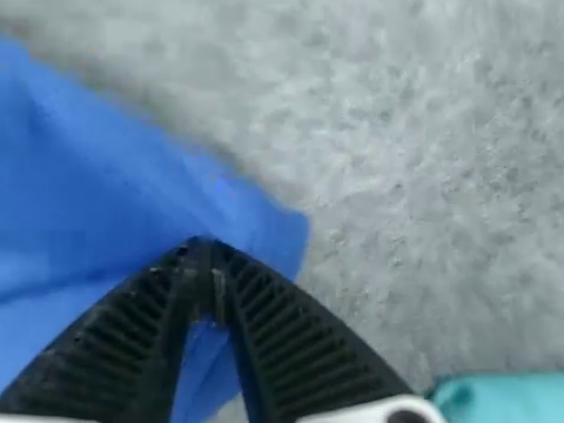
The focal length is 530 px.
Query: The blue cloth located at (9, 216) or pixel (456, 367), which one's closer?
1. the blue cloth located at (9, 216) 2. pixel (456, 367)
Result: 1. the blue cloth located at (9, 216)
Query: Find the distance between the teal cloth located at (537, 421) and the camera.
1. 5.5 centimeters 2. 24.1 centimeters 3. 14.8 centimeters 4. 9.0 centimeters
Result: 3. 14.8 centimeters
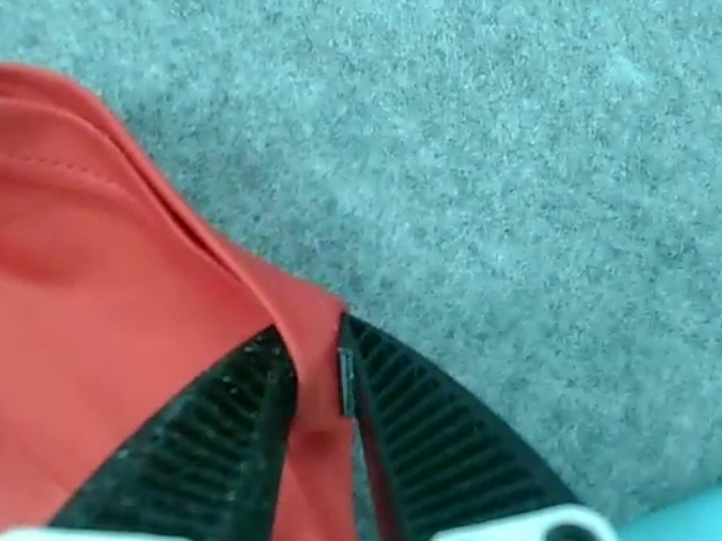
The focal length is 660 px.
Query: Pixel (600, 75) or pixel (175, 379), which one's closer?
1. pixel (600, 75) 2. pixel (175, 379)
Result: 2. pixel (175, 379)
Query: Find the distance between the red shirt located at (60, 283) and the camera.
1. 9.6 centimeters 2. 14.7 centimeters
Result: 2. 14.7 centimeters
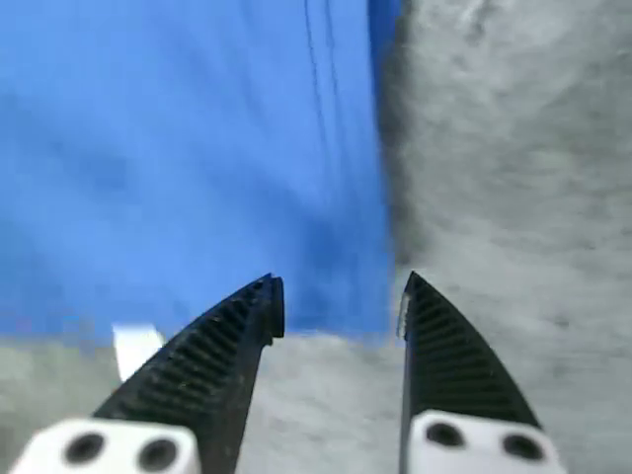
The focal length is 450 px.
Query: Find the distance between the blue shirt located at (197, 148) and the camera.
1. 15.5 centimeters 2. 25.7 centimeters
Result: 1. 15.5 centimeters
